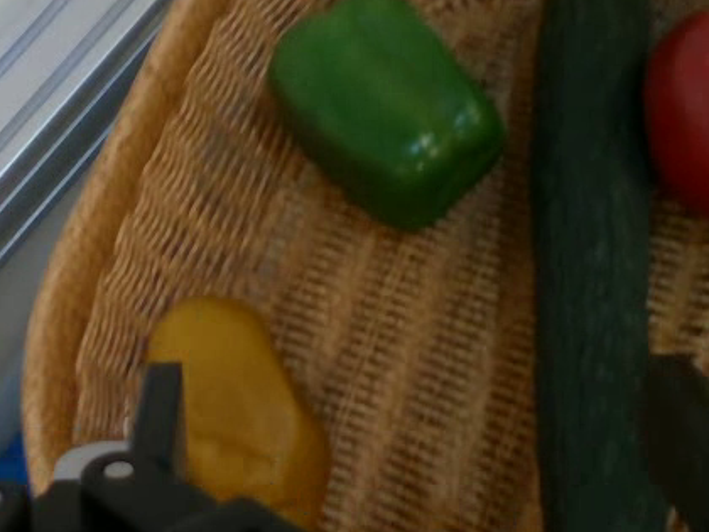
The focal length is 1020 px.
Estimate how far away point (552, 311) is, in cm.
33.2
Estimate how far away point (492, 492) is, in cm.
35.9
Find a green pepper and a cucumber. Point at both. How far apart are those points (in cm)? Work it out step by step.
Green pepper: pixel (385, 105), depth ~ 36.1 cm
Cucumber: pixel (588, 233), depth ~ 33.9 cm
Difference across the image ~ 7.7 cm
Depth difference = 36.1 - 33.9 = 2.2 cm
Total distance = sqrt(difference across the image**2 + depth difference**2) = sqrt(7.7**2 + 2.2**2) = 8.0 cm
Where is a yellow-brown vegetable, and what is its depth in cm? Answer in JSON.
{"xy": [242, 419], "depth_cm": 33.1}
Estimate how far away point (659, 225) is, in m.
0.38
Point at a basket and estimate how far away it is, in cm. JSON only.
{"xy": [166, 132], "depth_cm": 39.3}
